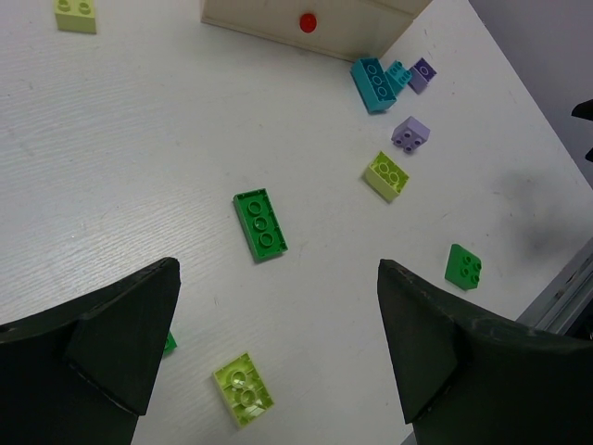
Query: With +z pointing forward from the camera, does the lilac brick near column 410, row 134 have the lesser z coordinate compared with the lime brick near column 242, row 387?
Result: No.
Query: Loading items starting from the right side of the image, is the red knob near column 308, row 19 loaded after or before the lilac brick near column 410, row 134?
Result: After.
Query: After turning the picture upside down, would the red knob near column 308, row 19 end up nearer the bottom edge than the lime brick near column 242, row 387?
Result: Yes.
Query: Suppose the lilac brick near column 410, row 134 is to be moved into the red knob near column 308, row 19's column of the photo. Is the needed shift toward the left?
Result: Yes.
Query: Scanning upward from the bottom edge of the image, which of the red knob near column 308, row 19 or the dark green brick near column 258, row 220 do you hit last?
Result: The red knob.
